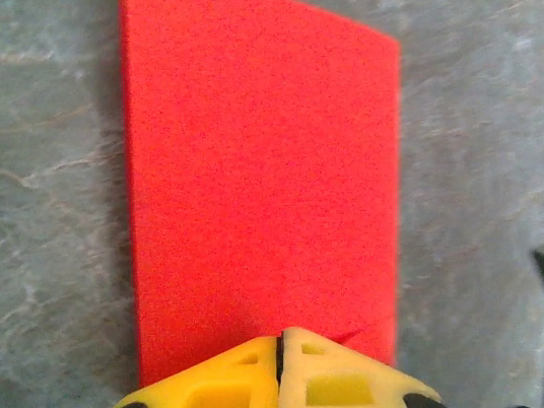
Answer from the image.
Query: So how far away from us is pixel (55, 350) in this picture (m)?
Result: Approximately 0.078 metres
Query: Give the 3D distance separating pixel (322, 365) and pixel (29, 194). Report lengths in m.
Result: Approximately 0.063 metres
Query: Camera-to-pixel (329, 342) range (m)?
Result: Approximately 0.083 metres
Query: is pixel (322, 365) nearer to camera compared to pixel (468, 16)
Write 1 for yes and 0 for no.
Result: 1
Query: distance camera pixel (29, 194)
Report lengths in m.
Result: Approximately 0.075 metres
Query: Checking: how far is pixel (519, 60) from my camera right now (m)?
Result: Approximately 0.226 metres
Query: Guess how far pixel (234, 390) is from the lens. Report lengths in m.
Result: Approximately 0.072 metres
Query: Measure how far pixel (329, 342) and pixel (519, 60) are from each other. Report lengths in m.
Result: Approximately 0.224 metres
